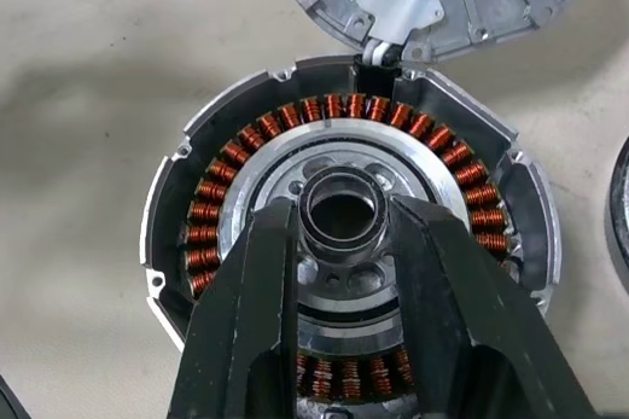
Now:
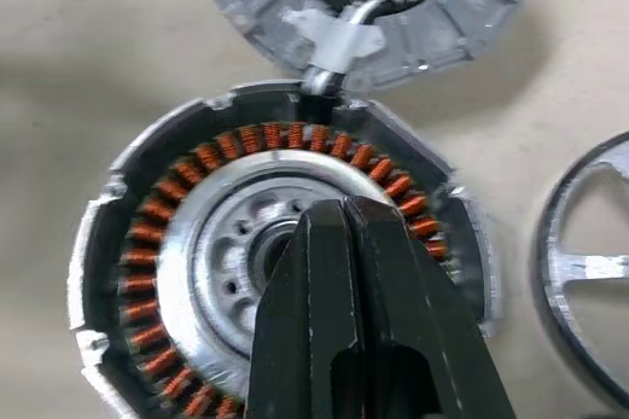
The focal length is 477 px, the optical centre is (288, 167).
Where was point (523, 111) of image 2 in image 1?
[607, 92]
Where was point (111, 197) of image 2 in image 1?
[181, 155]
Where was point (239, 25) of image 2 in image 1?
[303, 1]
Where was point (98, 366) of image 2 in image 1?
[157, 300]
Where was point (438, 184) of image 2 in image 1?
[501, 152]
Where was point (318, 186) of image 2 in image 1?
[374, 151]
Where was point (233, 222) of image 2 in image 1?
[290, 182]
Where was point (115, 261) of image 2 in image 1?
[184, 216]
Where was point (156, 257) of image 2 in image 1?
[218, 212]
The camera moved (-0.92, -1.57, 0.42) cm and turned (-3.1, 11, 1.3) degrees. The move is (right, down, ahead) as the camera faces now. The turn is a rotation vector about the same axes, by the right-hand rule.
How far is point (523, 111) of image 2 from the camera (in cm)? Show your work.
Match in image 1: (607, 92)
Lens distortion: small
Corrected for the turn = (607, 92) rotated by (3.1, -11, -1.3) degrees = (489, 68)
Shift in y = 68 − 111 = -43 px
Pixels from centre = 68 − 167 = -99 px
Depth = (focal length × move down − pixels from centre × move ahead) ÷ shift = (477 × (-1.57) − (-99) × 0.42) ÷ (-43) = (-748.89 − (-41.58)) ÷ (-43) = -707.31 ÷ (-43) = 16.4 cm
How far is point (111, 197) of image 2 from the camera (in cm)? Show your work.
Match in image 1: (181, 155)
Lens distortion: small
Corrected for the turn = (181, 155) rotated by (3.1, -11, -1.3) degrees = (78, 131)
Shift in y = 131 − 197 = -66 px
Pixels from centre = 131 − 167 = -36 px
Depth = (focal length × move down − pixels from centre × move ahead) ÷ shift = (477 × (-1.57) − (-36) × 0.42) ÷ (-66) = (-748.89 − (-15.12)) ÷ (-66) = -733.77 ÷ (-66) = 11.1 cm
